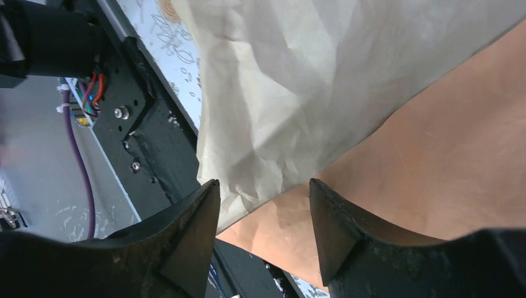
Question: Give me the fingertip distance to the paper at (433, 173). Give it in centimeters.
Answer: Around 9.0cm

